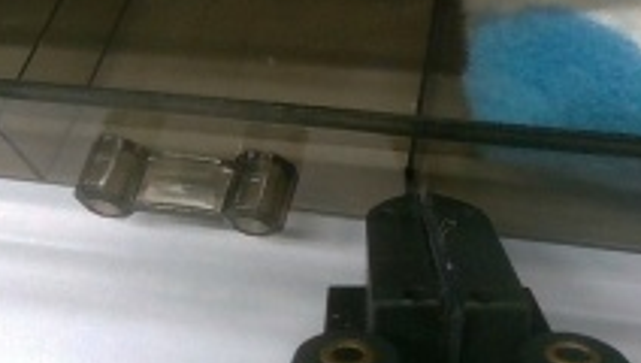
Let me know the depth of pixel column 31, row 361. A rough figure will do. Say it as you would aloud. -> eleven centimetres
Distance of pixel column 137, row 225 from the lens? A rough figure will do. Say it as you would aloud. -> thirteen centimetres
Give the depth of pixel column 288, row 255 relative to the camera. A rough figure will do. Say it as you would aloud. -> eleven centimetres
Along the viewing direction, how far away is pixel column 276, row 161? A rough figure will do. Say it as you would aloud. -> ten centimetres
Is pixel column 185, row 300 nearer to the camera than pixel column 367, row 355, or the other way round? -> pixel column 367, row 355
